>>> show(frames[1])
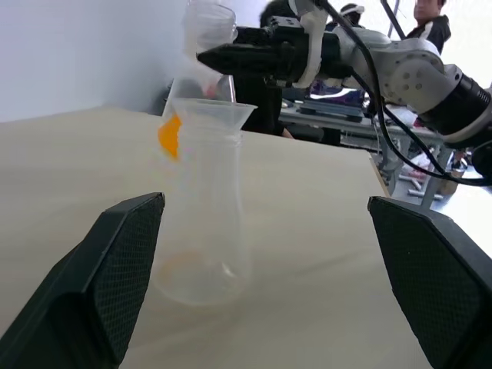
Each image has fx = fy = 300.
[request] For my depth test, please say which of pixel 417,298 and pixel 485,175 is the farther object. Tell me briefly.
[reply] As for pixel 417,298 and pixel 485,175, the farther away is pixel 485,175.
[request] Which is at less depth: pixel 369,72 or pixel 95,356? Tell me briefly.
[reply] Depth-wise, of pixel 369,72 and pixel 95,356, the nearer is pixel 95,356.
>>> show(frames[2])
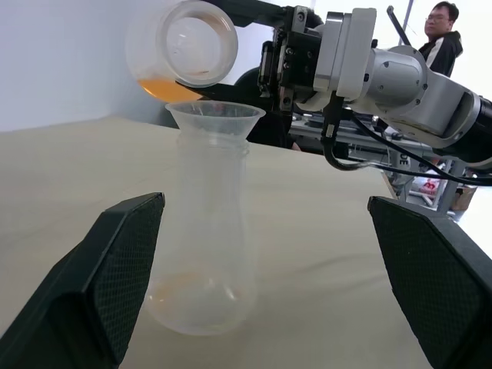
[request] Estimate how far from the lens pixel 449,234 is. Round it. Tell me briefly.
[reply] The distance between the lens and pixel 449,234 is 7cm.
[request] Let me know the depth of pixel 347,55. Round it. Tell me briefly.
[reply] Measured from the camera, pixel 347,55 is 18cm away.
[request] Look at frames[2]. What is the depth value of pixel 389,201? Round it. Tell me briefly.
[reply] Pixel 389,201 has a depth from the camera of 9cm.
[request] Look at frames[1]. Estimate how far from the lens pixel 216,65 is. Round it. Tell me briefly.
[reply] The distance between the lens and pixel 216,65 is 27cm.
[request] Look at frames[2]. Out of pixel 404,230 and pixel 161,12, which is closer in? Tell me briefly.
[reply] In the depth comparison of pixel 404,230 and pixel 161,12, the closer one is pixel 404,230.
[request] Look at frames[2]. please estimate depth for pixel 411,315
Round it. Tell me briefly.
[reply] The camera sees pixel 411,315 at a depth of 7cm.
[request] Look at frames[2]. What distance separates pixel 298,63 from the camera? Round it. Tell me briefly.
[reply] The z-distance from the camera to pixel 298,63 is 19cm.
